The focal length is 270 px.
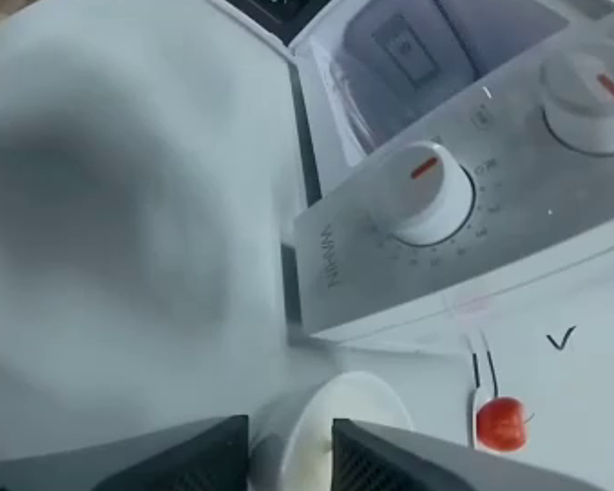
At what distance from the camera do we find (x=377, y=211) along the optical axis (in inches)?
4.34

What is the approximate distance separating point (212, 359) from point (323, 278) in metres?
0.070

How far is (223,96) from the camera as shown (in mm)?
226

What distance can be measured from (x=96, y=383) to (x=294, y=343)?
10.7 cm

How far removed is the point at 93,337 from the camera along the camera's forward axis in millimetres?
86

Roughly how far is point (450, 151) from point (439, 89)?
1.467 feet

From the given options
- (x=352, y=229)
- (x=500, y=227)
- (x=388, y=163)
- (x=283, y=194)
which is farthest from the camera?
(x=283, y=194)

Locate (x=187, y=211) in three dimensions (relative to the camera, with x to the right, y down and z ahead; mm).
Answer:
(-67, -21, 147)

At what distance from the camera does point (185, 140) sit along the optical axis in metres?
0.171

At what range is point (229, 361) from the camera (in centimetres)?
12.2

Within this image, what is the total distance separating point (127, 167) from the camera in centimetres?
13.1

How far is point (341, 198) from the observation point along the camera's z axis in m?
0.152

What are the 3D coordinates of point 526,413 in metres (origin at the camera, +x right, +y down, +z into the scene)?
(0.317, 0.225, 0.284)

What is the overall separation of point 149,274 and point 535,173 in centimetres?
16.1

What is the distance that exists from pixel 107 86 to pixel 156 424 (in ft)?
0.651

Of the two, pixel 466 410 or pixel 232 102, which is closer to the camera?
pixel 232 102

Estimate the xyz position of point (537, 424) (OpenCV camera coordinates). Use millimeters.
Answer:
(892, 639, 725)

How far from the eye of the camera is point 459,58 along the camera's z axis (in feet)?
1.273

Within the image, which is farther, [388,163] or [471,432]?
[471,432]

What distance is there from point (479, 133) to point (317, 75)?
0.820ft

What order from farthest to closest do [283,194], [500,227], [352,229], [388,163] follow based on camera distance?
[283,194], [352,229], [388,163], [500,227]

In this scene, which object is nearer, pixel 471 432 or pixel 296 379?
pixel 296 379

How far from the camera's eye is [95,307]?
0.301ft
